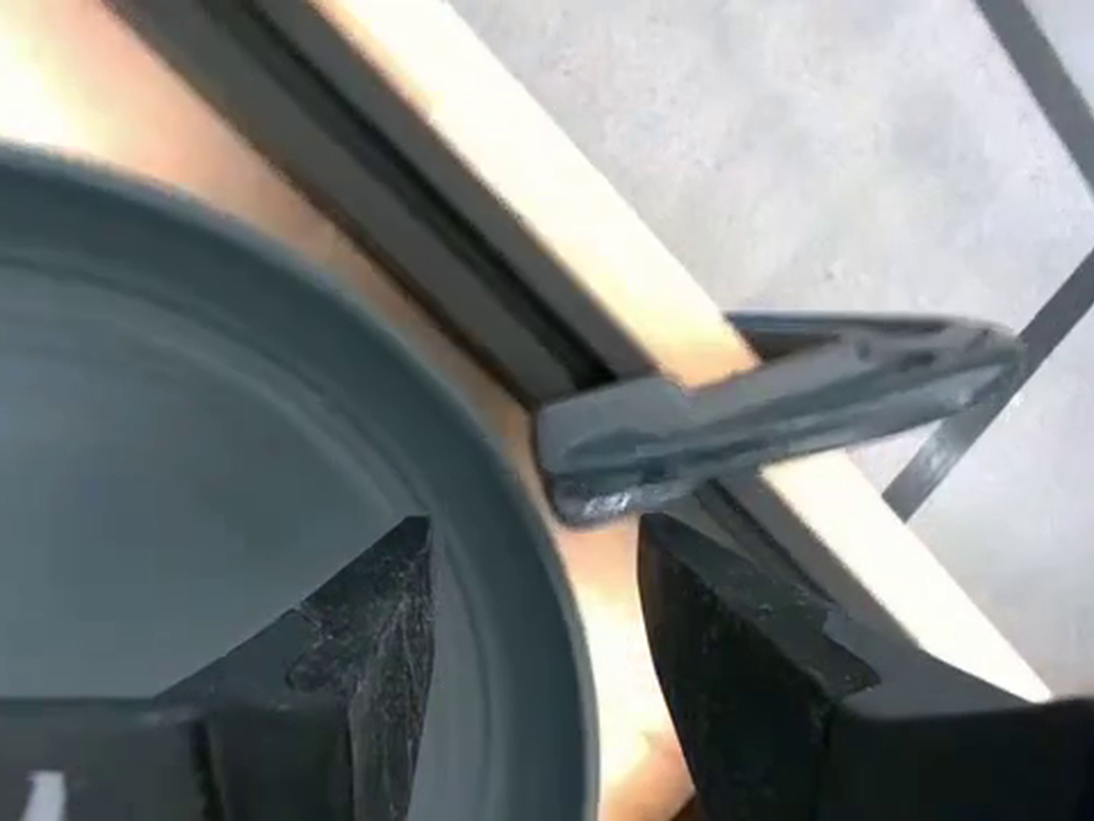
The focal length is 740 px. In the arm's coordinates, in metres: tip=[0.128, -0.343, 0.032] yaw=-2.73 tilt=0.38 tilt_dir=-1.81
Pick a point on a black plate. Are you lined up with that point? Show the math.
Black plate: at (99, 429)
Where the gripper would land: (514, 518)
Offset right in the image ≈ -0.068 m
Offset up in the image ≈ 0.015 m
Image right, in the arm's axes = (cos(yaw), sin(yaw)) = (cos(-2.73), sin(-2.73)) = (-0.916, -0.400)
Image up, in the arm's axes = (-sin(yaw), cos(yaw)) = (0.400, -0.916)
Move = offset right · image right + offset up · image up = -0.068 · (-0.916, -0.400) + 0.015 · (0.400, -0.916) = (0.068, 0.013) m
Goal = tip + move = (0.128, -0.343) + (0.068, 0.013) = (0.196, -0.330) m
Length of the move = √(0.068² + 0.013²) = 0.069 m
Lined up (within 0.02 m)? 0.069 ≥ 0.02, so no
